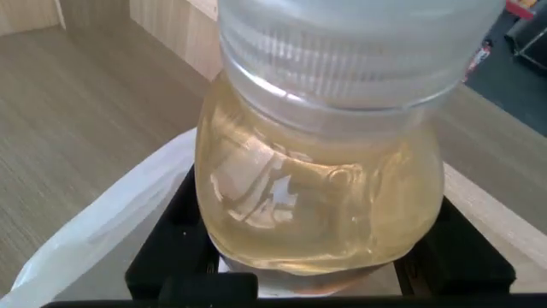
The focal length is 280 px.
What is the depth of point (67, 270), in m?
0.271
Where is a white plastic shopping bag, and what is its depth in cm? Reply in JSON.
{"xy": [90, 235], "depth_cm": 28.9}
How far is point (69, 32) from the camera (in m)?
0.566
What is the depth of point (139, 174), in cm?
34.4
